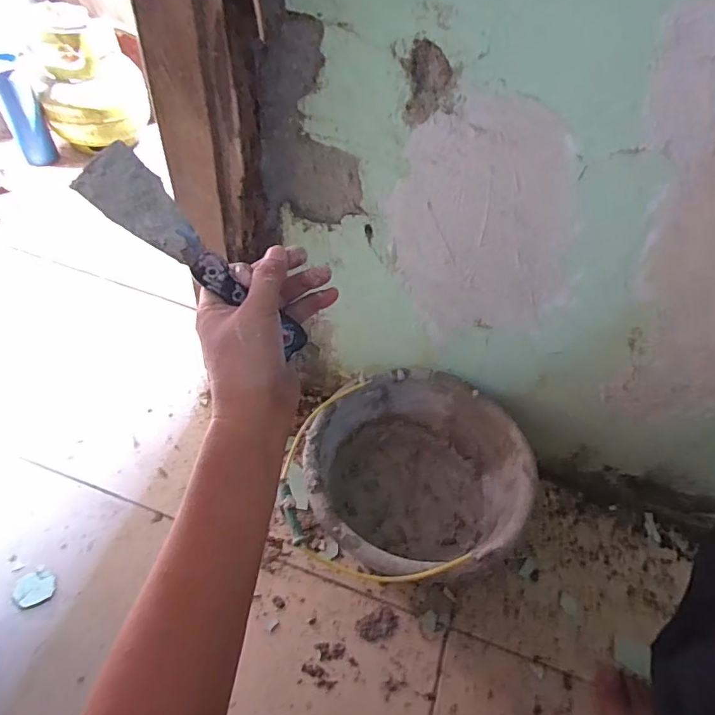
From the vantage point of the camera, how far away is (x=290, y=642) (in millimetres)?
677

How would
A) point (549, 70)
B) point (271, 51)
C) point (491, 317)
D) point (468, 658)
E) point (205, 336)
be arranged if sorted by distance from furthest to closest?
point (468, 658) → point (491, 317) → point (271, 51) → point (549, 70) → point (205, 336)

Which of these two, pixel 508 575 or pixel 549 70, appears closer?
pixel 549 70

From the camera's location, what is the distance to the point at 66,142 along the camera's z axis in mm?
1331

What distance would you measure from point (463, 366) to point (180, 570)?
50.1 centimetres

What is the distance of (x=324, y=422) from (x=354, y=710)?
0.377 m

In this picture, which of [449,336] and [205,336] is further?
[449,336]

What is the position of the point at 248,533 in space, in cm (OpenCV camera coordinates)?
(-7.7, 12.4, 33.8)

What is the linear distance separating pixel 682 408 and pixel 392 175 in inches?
18.45

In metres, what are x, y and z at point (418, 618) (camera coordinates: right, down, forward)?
(0.087, 0.377, 0.703)

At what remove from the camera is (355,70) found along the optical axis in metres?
0.449

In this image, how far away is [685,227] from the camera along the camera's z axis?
0.455 metres

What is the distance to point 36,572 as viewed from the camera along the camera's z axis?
0.745 metres

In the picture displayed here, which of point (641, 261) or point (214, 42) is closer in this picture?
point (214, 42)

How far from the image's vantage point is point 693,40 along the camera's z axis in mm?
357

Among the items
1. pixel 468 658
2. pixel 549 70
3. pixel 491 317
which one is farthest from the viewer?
pixel 468 658

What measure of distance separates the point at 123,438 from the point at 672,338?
964 millimetres

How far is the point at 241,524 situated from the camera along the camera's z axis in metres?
0.335

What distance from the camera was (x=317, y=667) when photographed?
2.158ft

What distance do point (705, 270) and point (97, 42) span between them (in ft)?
4.541

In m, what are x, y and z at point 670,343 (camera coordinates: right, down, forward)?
(0.354, -0.015, 0.560)

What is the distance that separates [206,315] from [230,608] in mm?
205

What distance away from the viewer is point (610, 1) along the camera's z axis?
35.9 centimetres
